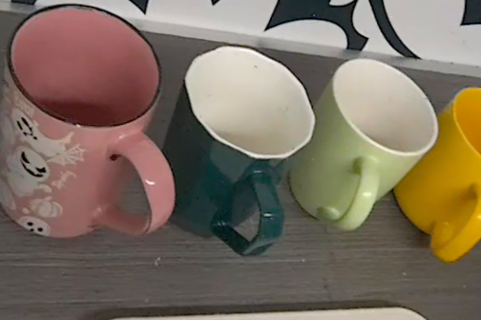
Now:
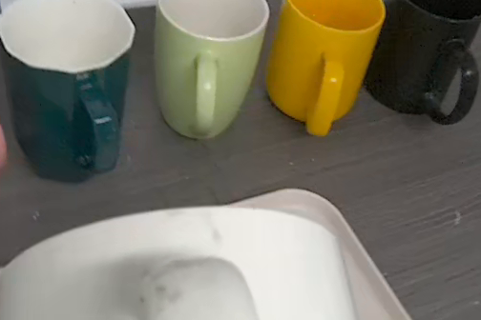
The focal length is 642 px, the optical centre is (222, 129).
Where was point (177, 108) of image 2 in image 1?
[317, 192]
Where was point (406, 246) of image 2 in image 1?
out of view
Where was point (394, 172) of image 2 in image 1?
out of view
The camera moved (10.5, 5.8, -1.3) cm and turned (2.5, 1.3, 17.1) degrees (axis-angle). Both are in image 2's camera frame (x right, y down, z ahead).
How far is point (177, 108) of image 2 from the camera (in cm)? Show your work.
Same point in image 1: (317, 192)
Lens distortion: small
Without the rotation = (317, 192) rotated by (-2.5, -1.3, -17.1) degrees = (321, 191)
Parallax in x = 321 - 177 = 144 px
Pixels from centre = 321 - 222 = 99 px
Depth = (focal length * move right - pixels from centre * move ahead) / parallax = (642 * 10.5 - 99 * (-1.3)) / 144 = (6741 - (-128.7)) / 144 = 6869.7 / 144 = 47.7 cm
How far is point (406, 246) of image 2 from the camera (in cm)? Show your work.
Same point in image 1: out of view, so can't triangulate
Estimated depth ≈ 47.2 cm
